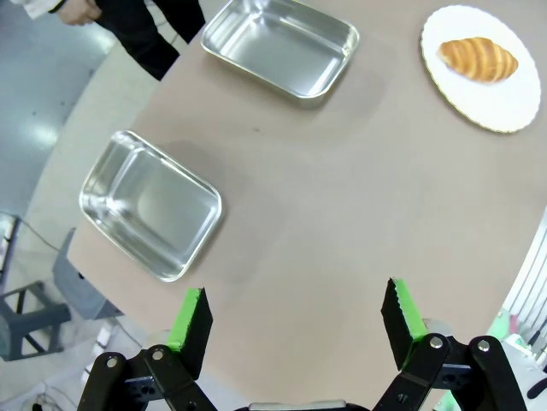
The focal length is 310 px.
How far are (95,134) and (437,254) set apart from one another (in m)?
1.638

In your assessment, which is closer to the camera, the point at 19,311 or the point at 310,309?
the point at 310,309

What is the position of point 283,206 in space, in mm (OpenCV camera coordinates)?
(12, -4, 386)

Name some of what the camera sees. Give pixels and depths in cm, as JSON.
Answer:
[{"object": "bread", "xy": [479, 59], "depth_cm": 33.3}]

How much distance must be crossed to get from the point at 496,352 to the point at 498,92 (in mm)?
448

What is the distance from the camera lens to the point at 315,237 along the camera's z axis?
1.247 feet

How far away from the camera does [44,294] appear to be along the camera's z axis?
1.398 m

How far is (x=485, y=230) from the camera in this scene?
1.170 ft

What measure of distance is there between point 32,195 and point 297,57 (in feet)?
5.973

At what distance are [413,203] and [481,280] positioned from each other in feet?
0.497

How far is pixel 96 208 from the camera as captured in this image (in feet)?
1.244

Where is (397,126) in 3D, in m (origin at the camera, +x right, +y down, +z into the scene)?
(0.163, -0.111, 0.378)

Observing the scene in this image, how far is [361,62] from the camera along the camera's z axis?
0.388 m

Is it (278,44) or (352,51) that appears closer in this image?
(352,51)

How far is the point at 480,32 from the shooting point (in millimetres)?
360

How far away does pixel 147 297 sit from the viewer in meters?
0.397

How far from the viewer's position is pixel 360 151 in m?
0.381

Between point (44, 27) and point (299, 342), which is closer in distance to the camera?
point (299, 342)
